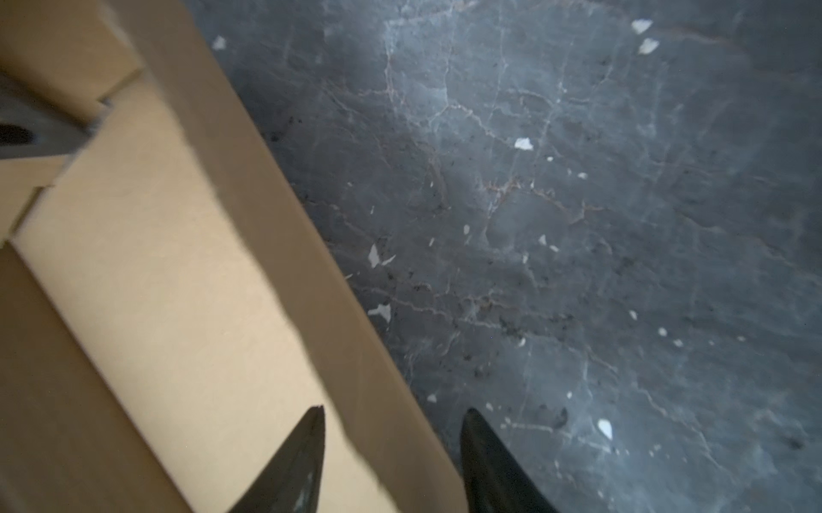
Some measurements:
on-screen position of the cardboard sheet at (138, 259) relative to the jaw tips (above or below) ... Above
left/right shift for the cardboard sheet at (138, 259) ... Left by 12 centimetres
